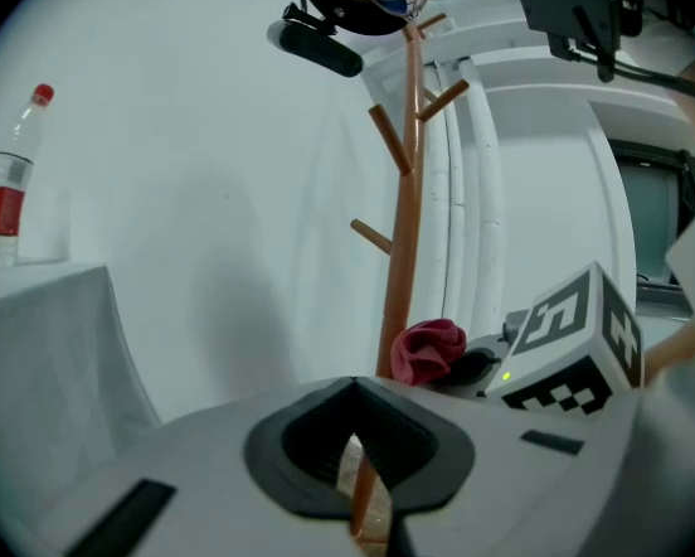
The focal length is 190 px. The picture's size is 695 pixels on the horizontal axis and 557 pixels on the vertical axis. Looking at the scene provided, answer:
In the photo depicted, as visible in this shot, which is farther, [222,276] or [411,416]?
[222,276]

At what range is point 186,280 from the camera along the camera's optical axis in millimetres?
254

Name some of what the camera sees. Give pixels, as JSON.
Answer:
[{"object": "pole", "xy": [399, 256]}, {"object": "bottle", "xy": [4, 178]}]

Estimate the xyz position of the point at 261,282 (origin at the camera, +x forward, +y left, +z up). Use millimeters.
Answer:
(351, 168, -8)

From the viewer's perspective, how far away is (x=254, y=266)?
34.1 centimetres

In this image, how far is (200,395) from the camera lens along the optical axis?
261 millimetres

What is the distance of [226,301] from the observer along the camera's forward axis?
0.302m

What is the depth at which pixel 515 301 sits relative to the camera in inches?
17.98

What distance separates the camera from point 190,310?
25.8 cm

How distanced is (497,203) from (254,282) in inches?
22.77

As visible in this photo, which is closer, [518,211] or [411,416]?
[411,416]

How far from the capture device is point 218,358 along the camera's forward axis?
29.0 centimetres

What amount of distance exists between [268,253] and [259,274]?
0.143 feet

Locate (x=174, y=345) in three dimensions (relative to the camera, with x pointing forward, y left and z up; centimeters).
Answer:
(23.7, 28.4, -10.7)

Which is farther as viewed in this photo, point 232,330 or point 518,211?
point 518,211

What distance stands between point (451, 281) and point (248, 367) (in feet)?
1.762

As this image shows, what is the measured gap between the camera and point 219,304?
29.4cm

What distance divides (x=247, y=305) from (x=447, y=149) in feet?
2.233
